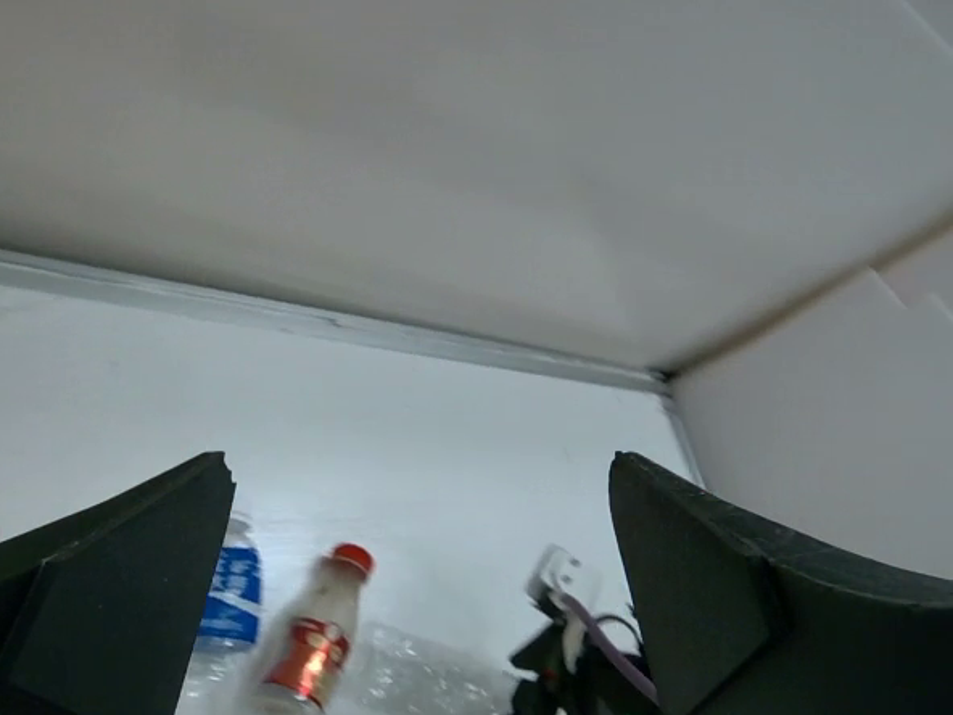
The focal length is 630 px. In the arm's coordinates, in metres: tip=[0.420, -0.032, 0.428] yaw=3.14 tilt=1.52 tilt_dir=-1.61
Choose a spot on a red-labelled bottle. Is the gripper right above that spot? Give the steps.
Red-labelled bottle: at (300, 683)
Spot straight below the gripper: (110, 710)
Error right in the image ~ 0.112 m
Error up in the image ~ 0.020 m
Image right, in the arm's axes = (cos(yaw), sin(yaw)) = (cos(3.14), sin(3.14)) = (-1.000, 0.002)
Image up, in the arm's axes = (-sin(yaw), cos(yaw)) = (-0.002, -1.000)
Move = error right * image right + error up * image up = 0.112 * (-1.000, 0.002) + 0.020 * (-0.002, -1.000) = (-0.112, -0.020) m
Goal = tip + move = (0.420, -0.032) + (-0.112, -0.020) = (0.308, -0.052) m
Length of the move = sqrt((-0.112)**2 + (-0.020)**2) = 0.114 m
Lined up (within 0.02 m)? 0.114 >= 0.02, so no
